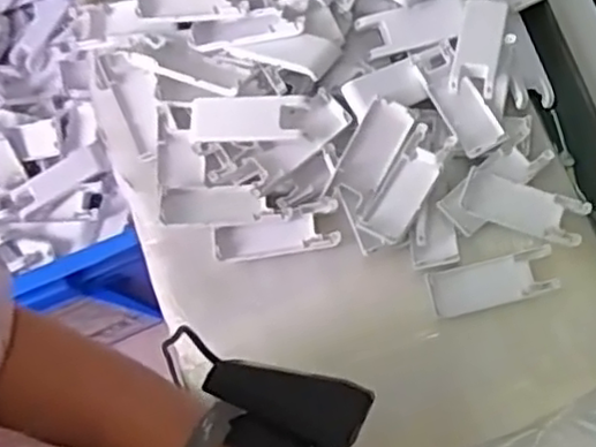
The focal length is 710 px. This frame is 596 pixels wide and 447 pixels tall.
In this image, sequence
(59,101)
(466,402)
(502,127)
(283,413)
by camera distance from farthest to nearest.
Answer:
(59,101)
(502,127)
(466,402)
(283,413)

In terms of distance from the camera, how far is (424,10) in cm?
63.8

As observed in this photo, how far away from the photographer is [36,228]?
0.822m

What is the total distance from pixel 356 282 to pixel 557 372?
0.177 meters

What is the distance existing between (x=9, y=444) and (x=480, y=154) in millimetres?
401

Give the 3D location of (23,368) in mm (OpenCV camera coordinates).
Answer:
(-124, 71, 385)

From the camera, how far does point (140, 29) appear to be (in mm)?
697

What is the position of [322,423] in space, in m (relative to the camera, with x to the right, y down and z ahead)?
(0.012, 0.090, 0.323)

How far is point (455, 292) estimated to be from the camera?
1.842 ft

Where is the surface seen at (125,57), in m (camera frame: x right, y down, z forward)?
(-0.133, -0.137, 0.673)

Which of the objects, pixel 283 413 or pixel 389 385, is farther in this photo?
pixel 389 385

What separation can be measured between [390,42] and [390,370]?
0.287m

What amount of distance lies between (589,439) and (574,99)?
0.985ft

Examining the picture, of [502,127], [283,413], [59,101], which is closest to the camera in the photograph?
[283,413]

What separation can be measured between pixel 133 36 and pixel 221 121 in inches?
4.90

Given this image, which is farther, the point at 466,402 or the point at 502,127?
the point at 502,127

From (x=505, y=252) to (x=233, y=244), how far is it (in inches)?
8.90

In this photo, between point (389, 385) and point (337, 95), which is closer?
point (389, 385)

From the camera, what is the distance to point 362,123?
0.609 metres

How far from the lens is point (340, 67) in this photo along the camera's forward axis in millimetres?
638

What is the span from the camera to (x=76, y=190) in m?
0.825

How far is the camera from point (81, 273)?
724 millimetres

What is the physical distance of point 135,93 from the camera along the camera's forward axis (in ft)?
2.240
